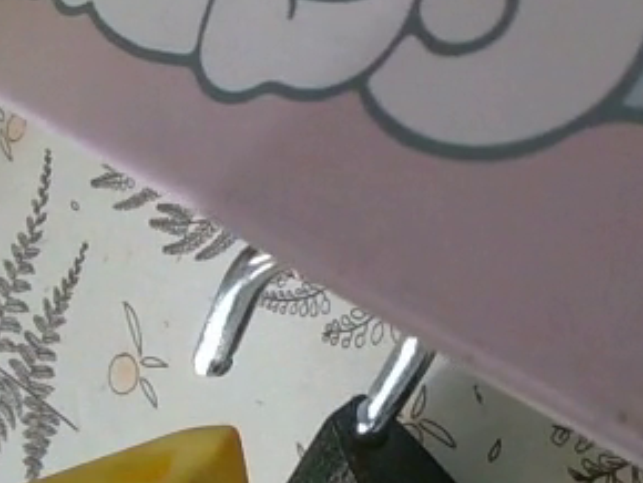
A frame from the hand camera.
1. Seen from the camera, which is farther off, the surface at (149, 384) or the surface at (579, 450)?
[A] the surface at (149, 384)
[B] the surface at (579, 450)
A
2. Say the depth of the surface at (165, 444).
[A] 0.137 metres
[B] 0.090 metres
B
3. What is the Euclidean distance between the surface at (502, 437) and the surface at (165, 444)?
[A] 0.055 metres
[B] 0.086 metres
[C] 0.036 metres
[D] 0.132 metres
A
4. What's the distance from my viewpoint to the surface at (260, 430)?
[A] 0.155 metres
[B] 0.097 metres
A
5. How much extra distance from the camera does the surface at (60, 395) have compared with the surface at (309, 468)?
[A] 0.062 metres
[B] 0.097 metres
A
6. From the camera, how far is the surface at (502, 437)?
[A] 0.075 metres
[B] 0.127 metres
B
